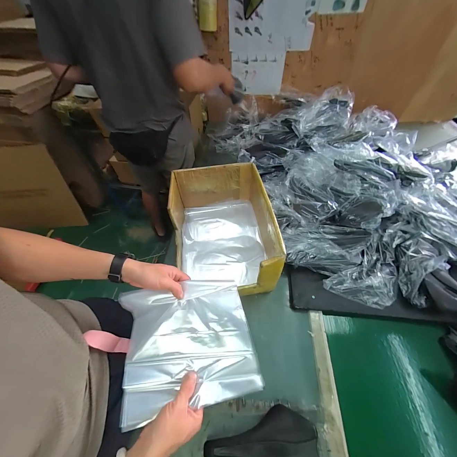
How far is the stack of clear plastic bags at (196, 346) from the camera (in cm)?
40.5
